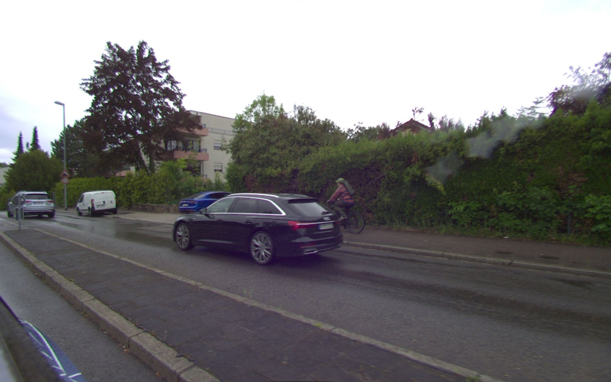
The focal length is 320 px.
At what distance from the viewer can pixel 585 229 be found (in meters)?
7.88

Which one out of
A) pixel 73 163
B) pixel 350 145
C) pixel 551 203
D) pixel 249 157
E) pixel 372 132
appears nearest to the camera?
pixel 551 203

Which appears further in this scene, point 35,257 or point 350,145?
point 350,145

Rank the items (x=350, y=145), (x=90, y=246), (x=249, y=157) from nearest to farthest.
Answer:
(x=90, y=246) → (x=350, y=145) → (x=249, y=157)

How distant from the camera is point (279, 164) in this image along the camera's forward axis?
14.3 metres

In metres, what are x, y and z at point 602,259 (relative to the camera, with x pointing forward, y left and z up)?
(6.15, -5.84, -1.31)

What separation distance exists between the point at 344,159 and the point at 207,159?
1110 inches

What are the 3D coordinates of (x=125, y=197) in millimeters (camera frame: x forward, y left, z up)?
(25381, 13985, -607)

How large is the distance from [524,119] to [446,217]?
10.9 feet

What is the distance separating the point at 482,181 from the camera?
29.8 ft

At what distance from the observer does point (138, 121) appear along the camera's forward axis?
26.7 meters

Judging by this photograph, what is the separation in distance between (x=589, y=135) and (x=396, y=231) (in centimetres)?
526

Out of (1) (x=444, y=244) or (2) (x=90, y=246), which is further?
(2) (x=90, y=246)

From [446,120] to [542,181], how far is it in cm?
1364

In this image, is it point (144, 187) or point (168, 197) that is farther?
point (144, 187)

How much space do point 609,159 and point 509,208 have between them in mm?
2309

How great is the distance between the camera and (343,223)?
578 cm

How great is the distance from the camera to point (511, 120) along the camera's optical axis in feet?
28.1

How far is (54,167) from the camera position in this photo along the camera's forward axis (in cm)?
4238

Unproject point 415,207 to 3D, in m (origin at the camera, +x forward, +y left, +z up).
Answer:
(10.42, -3.77, -0.56)

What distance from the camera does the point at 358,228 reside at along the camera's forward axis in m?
6.16

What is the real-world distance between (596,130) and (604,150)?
0.50 meters

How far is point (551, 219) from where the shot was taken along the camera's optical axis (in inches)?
329
